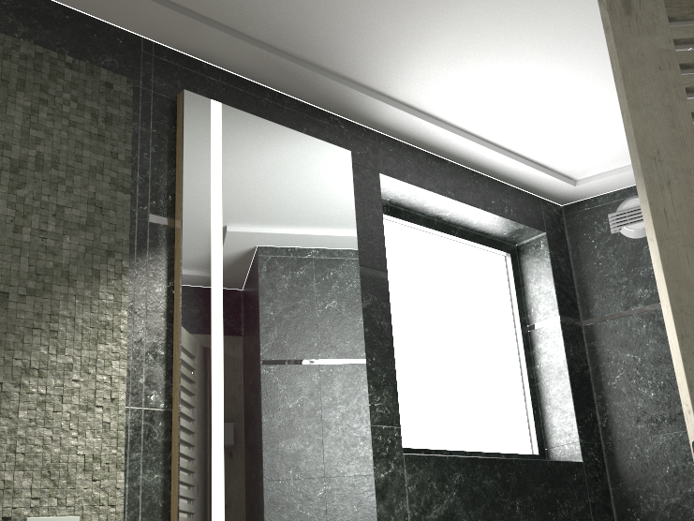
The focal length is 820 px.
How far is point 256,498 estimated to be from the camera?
2.30 meters

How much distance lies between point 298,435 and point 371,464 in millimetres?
292

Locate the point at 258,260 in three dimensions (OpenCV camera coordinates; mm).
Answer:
(-270, -1, 2580)

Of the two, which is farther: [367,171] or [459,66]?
[367,171]

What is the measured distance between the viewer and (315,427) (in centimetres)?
251

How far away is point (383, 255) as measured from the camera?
302cm

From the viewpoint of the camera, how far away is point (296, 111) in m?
2.97

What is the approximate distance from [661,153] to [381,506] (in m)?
1.47

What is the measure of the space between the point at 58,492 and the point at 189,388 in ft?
1.38

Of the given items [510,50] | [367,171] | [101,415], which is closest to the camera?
[101,415]

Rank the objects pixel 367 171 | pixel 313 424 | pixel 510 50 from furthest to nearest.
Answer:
pixel 367 171 > pixel 510 50 > pixel 313 424

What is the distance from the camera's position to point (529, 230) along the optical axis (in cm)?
377

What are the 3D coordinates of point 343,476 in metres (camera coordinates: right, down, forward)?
(-0.01, 0.66, 2.52)

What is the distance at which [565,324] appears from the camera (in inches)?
144

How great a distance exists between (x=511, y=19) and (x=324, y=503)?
5.41 feet

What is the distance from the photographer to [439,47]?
9.15ft

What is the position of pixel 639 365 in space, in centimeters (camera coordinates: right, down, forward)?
(131, 47, 356)

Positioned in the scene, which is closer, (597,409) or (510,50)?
(510,50)

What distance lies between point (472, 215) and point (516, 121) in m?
0.49

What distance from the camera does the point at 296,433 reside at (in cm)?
246

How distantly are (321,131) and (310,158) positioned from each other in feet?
0.64

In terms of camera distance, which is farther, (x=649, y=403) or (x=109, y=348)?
(x=649, y=403)

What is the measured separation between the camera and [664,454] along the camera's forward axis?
3399 mm
